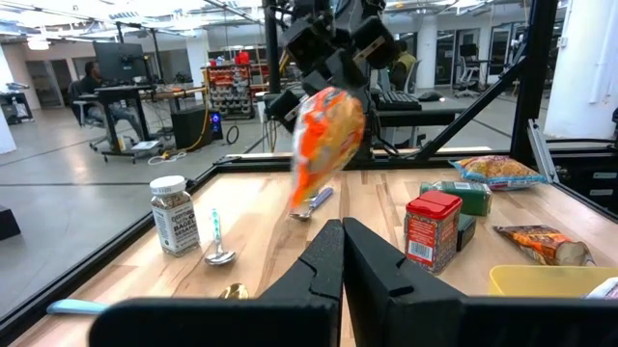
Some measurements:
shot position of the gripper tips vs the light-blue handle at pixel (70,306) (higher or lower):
higher
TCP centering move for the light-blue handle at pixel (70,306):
28.0 centimetres left, 19.9 centimetres down
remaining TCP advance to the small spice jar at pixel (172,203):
29.1 centimetres
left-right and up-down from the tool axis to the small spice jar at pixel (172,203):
20.2 centimetres left, 12.6 centimetres down
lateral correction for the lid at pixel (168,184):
20.5 centimetres left
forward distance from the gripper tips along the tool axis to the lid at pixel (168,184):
29.6 centimetres
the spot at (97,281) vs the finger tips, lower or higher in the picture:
lower
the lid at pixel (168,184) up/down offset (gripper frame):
9.9 centimetres down
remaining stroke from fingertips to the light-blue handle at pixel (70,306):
17.6 centimetres
